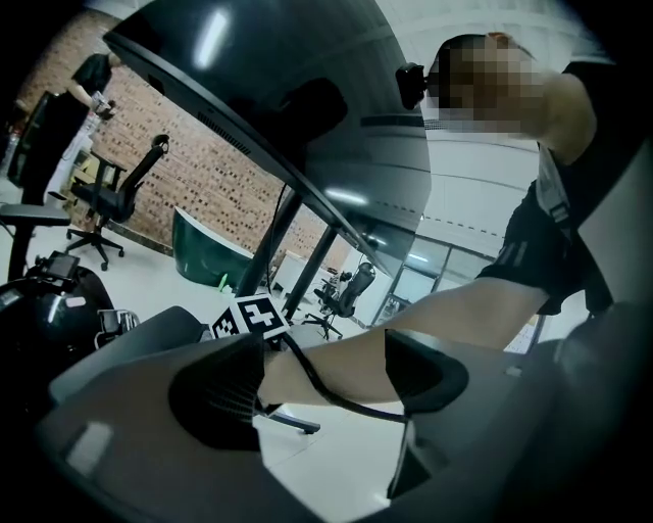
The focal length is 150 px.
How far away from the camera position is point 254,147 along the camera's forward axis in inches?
7.48

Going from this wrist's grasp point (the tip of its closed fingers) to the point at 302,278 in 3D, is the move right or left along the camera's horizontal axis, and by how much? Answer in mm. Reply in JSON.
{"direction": "left", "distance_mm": 100}

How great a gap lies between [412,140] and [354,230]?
500mm

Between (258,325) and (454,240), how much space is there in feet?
13.69

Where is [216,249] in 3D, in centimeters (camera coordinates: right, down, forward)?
(-125.4, -10.5, 152.7)

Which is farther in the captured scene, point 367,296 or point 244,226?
point 367,296

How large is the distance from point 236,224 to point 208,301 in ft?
4.18

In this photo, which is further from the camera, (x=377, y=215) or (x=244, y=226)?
(x=244, y=226)

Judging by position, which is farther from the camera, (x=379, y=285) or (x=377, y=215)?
(x=379, y=285)

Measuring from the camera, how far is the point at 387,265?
723 mm

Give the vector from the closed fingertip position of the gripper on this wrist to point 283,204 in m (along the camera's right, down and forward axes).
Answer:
(-0.128, -0.200, 0.285)

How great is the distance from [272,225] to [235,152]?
2.30m

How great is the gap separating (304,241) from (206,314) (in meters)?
2.29

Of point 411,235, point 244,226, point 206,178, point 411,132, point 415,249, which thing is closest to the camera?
point 411,132

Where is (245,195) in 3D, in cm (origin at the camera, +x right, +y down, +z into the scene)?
(-125.3, -96.9, 209.4)

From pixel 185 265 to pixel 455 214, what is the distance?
14.288 ft

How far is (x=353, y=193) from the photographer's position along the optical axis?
1.180 ft

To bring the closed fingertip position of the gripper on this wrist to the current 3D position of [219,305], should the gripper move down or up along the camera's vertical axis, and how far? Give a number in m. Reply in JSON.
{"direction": "down", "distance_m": 0.446}

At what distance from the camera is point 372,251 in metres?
0.55

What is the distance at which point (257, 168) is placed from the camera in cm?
205.9

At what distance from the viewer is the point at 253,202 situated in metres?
2.22

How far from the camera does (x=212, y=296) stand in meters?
1.48

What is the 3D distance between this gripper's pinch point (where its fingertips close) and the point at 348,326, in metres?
3.27

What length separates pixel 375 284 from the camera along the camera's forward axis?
375.6 cm

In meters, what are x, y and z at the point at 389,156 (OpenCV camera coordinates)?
(0.195, -0.323, 0.416)

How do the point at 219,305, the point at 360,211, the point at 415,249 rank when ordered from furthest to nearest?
the point at 415,249, the point at 219,305, the point at 360,211

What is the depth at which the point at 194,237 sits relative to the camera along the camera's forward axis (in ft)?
4.31
